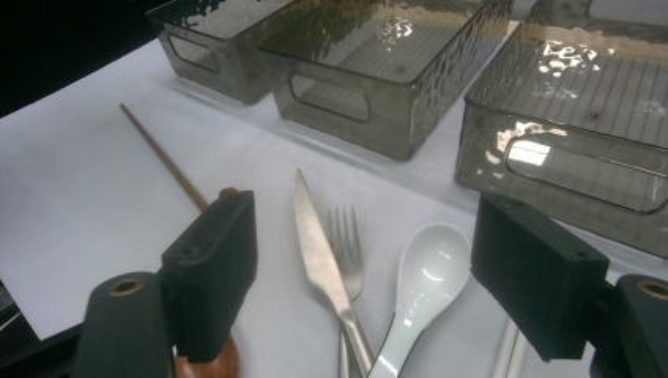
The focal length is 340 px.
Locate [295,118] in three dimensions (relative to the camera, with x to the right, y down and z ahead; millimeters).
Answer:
(-38, -70, 341)

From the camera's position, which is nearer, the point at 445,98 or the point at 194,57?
the point at 445,98

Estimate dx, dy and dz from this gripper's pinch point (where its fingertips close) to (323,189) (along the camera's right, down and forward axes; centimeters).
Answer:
(-1.7, -0.6, 17.2)

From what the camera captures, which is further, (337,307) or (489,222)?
(337,307)

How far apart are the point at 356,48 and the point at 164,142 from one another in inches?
9.95

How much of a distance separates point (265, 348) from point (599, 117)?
13.01 inches

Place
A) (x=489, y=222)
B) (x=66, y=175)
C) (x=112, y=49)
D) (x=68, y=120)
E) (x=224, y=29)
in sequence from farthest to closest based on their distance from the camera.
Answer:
1. (x=112, y=49)
2. (x=224, y=29)
3. (x=68, y=120)
4. (x=66, y=175)
5. (x=489, y=222)

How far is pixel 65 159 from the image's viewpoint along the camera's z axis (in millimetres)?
358

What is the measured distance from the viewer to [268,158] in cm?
31.9

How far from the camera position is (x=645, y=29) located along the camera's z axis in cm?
33.7

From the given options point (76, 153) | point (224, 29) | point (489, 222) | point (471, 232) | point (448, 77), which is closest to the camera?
point (489, 222)

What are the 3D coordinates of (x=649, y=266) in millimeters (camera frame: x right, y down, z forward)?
(192, 47, 207)

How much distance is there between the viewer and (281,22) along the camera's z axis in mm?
362

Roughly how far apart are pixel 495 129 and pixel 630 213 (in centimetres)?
9.0

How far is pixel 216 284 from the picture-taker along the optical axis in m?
0.07

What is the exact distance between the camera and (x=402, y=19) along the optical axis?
46.0cm

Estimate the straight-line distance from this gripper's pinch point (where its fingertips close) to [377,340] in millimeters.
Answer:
121

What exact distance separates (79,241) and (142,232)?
0.05m

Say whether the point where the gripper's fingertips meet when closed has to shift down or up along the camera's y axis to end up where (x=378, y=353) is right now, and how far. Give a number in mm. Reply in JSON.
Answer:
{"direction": "down", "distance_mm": 81}

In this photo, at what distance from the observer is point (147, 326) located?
0.05 meters

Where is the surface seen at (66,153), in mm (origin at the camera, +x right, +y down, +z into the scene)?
(-286, -38, 364)

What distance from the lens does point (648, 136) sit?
27.7cm

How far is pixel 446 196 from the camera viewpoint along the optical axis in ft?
0.86

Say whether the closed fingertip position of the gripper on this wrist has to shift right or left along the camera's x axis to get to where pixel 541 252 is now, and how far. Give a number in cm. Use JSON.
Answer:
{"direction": "right", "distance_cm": 3.5}

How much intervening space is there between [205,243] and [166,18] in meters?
0.44

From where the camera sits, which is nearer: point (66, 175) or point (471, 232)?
point (471, 232)

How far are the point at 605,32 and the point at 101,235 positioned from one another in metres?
0.52
